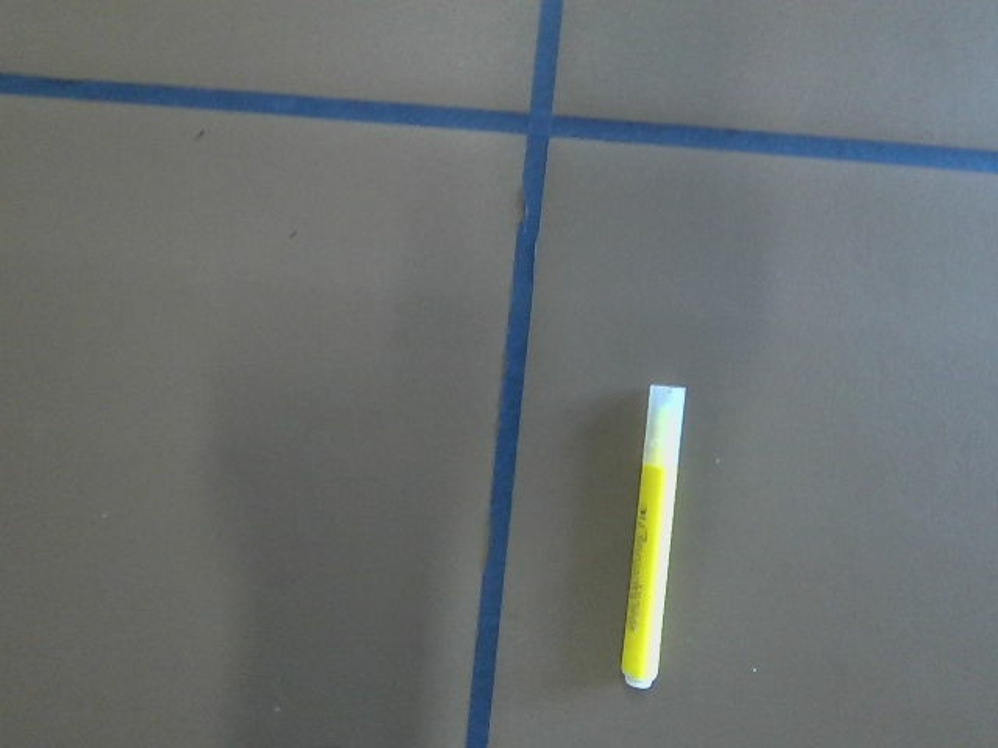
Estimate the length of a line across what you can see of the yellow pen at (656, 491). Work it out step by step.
Physical size ≈ 13.4 cm
Endpoints: (637, 689), (667, 385)
Size in the image = sqrt((667 - 637)^2 + (689 - 385)^2) = 305 px
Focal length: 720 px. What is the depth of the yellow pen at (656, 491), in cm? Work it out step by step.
Distance = focal length * physical size / size in the image = 720 * 13.4 / 305 = 31.6 cm
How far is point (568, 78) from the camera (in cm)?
33.3
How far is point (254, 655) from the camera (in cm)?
33.4
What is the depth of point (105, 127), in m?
0.341
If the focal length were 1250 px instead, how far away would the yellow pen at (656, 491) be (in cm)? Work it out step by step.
Distance = focal length * physical size / size in the image = 1250 * 13.4 / 305 = 54.9 cm
